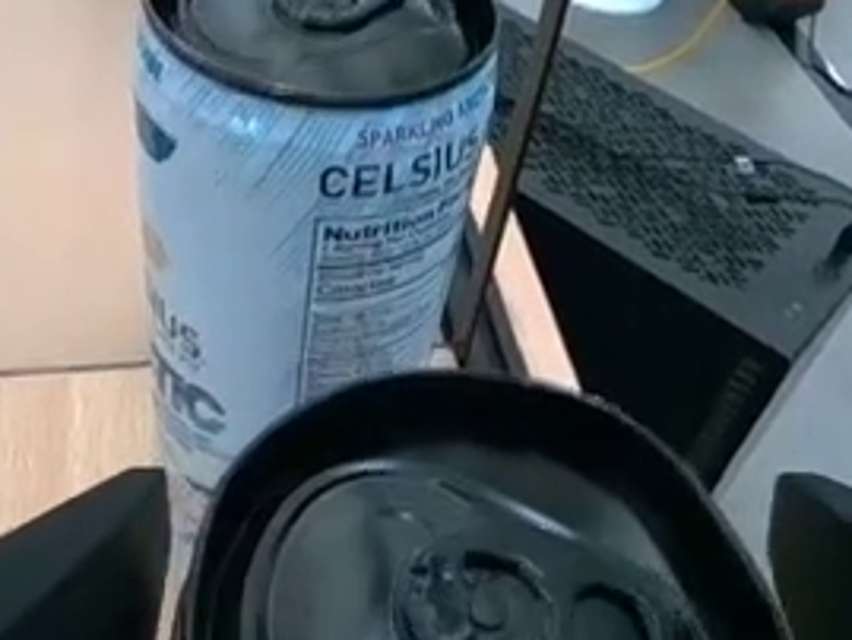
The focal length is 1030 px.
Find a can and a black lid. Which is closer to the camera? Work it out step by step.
Can: at (315, 61), depth ~ 14.7 cm
Black lid: at (476, 622), depth ~ 9.7 cm
Comparison: 9.7 < 14.7
Closer: black lid
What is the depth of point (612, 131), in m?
0.976
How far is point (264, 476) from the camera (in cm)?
10.9
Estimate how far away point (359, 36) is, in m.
0.151
